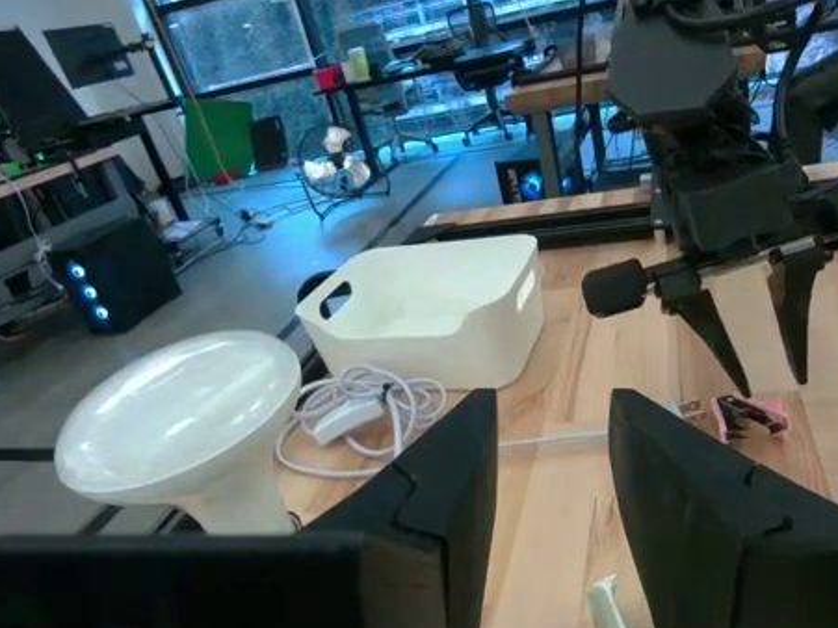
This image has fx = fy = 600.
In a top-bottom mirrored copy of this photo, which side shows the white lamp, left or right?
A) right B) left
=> B)
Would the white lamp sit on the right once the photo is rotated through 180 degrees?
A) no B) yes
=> B)
